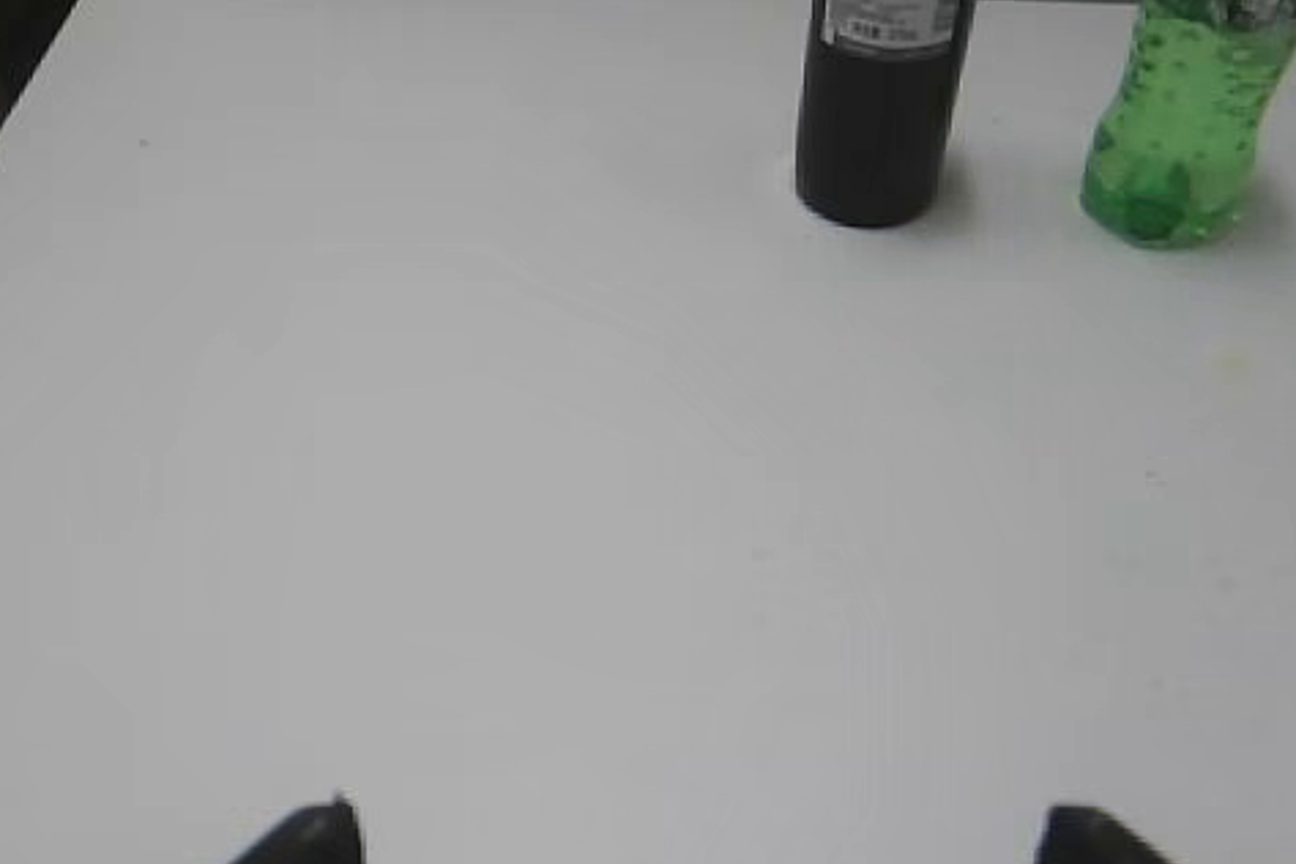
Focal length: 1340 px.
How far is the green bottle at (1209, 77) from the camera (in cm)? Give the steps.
True size ≈ 5.3 cm
Edge pixels: (1130, 51), (1273, 99)
Size in pixels = √((1273 - 1130)² + (99 - 51)²) = 151 px
Depth = focal length · true size / size in pixels = 1340 · 5.3 / 151 = 47.0 cm
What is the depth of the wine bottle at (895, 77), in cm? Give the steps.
True size ≈ 5.6 cm
Edge pixels: (805, 68), (957, 84)
Size in pixels = √((957 - 805)² + (84 - 68)²) = 153 px
Depth = focal length · true size / size in pixels = 1340 · 5.6 / 153 = 49.0 cm
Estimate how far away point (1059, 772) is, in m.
0.382
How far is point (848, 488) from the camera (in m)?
0.449
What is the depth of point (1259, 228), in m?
0.545
